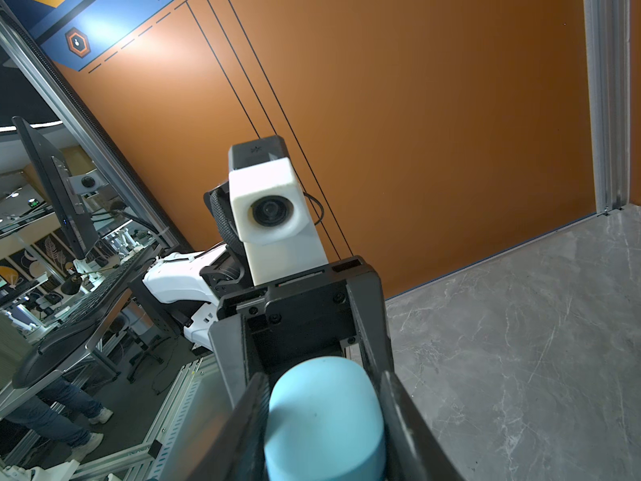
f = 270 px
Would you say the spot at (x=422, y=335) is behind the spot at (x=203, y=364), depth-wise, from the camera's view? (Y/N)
N
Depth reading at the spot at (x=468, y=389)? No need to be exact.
457 mm
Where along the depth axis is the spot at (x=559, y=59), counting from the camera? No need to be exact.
523 mm
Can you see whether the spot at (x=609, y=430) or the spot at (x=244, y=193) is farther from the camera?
the spot at (x=609, y=430)
